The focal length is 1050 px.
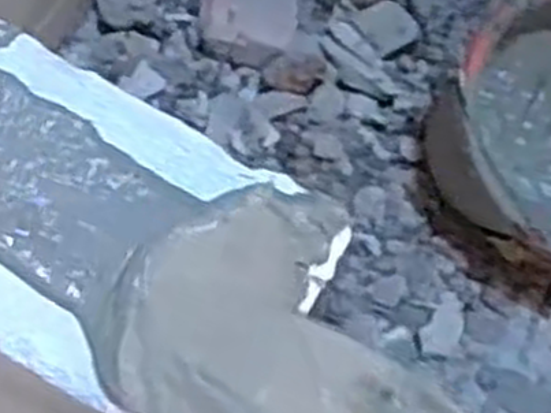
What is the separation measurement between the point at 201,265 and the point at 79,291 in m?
0.03

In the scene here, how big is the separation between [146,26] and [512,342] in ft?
1.52

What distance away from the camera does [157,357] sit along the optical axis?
0.804ft

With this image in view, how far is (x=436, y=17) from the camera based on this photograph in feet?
3.86

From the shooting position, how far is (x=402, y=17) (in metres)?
1.14

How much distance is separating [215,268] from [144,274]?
0.058 ft

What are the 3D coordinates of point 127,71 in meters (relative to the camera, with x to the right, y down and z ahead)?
(-0.147, -0.135, 1.047)

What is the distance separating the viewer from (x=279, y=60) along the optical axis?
107.3cm

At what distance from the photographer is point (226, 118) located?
103.9 centimetres

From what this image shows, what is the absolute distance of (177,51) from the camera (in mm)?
1080

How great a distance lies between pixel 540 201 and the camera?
0.99 metres

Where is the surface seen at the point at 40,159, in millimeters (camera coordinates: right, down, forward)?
(-58, -11, 256)

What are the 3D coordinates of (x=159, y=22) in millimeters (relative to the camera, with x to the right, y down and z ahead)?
(-121, -192, 1092)

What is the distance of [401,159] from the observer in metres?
1.09

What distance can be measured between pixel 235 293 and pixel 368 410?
0.165 ft

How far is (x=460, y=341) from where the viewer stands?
103.4 cm
